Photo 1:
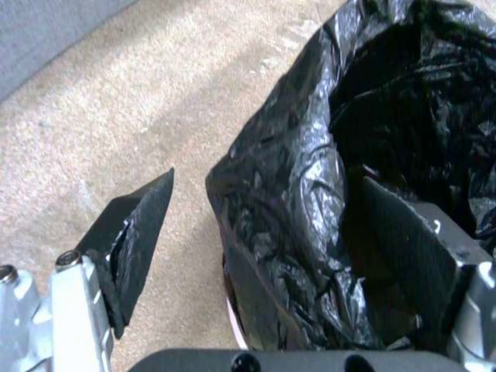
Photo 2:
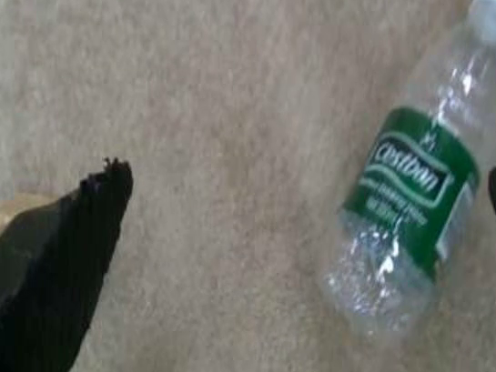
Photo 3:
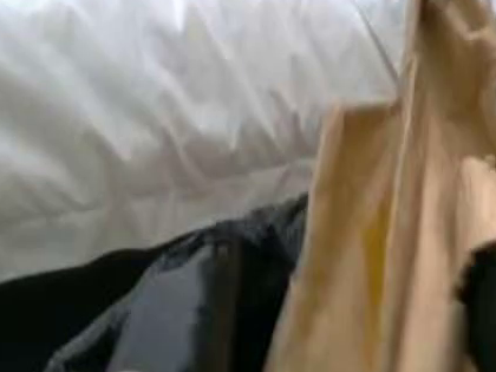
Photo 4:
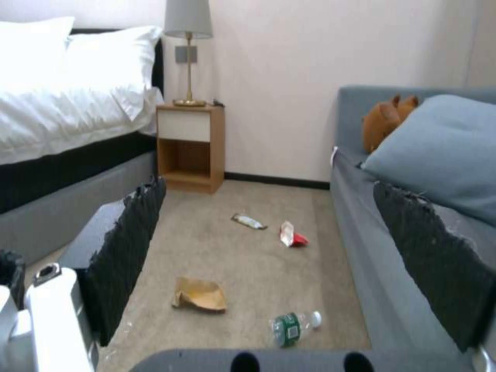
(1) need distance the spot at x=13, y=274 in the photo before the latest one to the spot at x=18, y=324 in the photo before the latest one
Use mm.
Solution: Around 54mm
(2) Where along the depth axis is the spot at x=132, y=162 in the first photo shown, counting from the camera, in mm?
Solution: Around 350mm
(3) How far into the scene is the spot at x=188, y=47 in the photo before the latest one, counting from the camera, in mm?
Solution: Around 652mm
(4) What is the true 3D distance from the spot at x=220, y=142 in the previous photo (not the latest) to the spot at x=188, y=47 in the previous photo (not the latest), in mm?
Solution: Around 84mm
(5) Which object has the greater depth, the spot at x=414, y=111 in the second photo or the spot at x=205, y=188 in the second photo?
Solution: The spot at x=205, y=188 in the second photo
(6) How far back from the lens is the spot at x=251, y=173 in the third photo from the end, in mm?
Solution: Around 315mm
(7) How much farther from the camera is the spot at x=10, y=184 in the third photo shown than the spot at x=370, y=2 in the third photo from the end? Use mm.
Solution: 210mm
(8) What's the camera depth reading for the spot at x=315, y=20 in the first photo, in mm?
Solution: Around 558mm
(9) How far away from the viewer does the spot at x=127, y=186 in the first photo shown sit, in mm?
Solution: Around 340mm
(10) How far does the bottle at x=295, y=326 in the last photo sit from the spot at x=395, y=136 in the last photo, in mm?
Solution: Around 615mm
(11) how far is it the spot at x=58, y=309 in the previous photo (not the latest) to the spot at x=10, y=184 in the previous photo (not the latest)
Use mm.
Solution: Around 124mm
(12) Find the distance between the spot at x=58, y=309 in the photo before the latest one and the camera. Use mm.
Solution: Around 604mm
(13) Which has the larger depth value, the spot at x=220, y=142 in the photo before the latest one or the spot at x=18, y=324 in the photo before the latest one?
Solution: The spot at x=220, y=142 in the photo before the latest one
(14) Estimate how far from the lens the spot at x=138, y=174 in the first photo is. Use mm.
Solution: Around 349mm
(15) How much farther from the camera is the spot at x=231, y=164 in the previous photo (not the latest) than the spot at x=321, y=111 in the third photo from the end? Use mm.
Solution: 375mm
